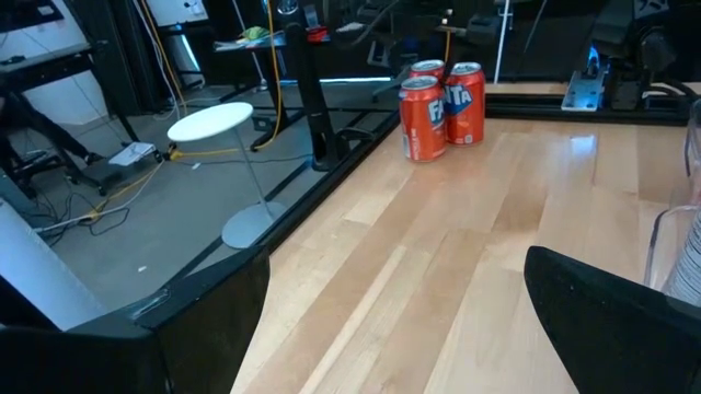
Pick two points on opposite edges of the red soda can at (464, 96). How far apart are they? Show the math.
Actual span ~ 12.7 cm
Edge pixels: (464, 62), (464, 145)
Apparent span = 145 - 62 = 83 px
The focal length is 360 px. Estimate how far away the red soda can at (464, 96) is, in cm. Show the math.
Depth = focal length * actual span / apparent span = 360 * 12.7 / 83 = 55.1 cm
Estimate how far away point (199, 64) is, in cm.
519.2
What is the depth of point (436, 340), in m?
0.31
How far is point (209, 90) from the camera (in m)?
5.27
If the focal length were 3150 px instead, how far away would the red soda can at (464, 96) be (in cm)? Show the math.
Depth = focal length * actual span / apparent span = 3150 * 12.7 / 83 = 482.0 cm
